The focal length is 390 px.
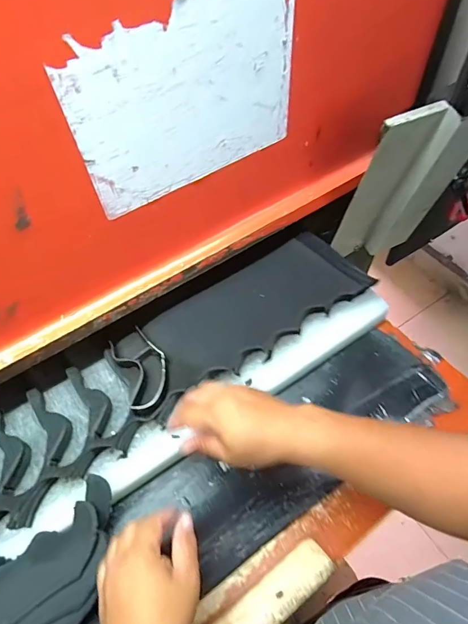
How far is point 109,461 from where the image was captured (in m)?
0.469

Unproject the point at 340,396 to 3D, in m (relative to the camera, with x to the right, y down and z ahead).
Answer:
(0.147, 0.118, 0.538)

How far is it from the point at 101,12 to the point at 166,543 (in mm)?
439

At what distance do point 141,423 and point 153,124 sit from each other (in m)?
0.338

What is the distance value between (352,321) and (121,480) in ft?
1.221

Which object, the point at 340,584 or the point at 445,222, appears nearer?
the point at 445,222

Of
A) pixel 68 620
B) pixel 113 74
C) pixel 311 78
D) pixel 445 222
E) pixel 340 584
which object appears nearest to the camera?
pixel 113 74

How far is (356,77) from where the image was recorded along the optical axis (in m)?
0.590

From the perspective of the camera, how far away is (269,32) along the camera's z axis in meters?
0.399

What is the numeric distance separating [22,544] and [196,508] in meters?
0.190

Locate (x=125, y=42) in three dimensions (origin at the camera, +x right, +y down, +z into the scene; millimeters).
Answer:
(-87, -216, 328)

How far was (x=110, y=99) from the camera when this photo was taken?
13.80 inches

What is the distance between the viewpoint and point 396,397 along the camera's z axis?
20.34 inches

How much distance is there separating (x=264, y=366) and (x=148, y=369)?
0.156m

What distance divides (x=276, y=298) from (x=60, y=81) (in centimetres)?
35.1

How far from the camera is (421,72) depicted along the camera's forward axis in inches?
21.86

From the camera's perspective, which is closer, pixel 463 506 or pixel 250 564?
pixel 463 506

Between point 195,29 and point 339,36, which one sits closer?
point 195,29

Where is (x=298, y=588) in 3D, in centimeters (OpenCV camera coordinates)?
(6.2, 26.9, 37.1)

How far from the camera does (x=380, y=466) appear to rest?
0.344m

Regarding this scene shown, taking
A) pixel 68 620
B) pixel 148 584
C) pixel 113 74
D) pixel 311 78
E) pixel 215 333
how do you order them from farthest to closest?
pixel 311 78
pixel 215 333
pixel 68 620
pixel 113 74
pixel 148 584

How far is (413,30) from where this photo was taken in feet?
1.714

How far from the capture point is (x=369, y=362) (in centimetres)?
56.1
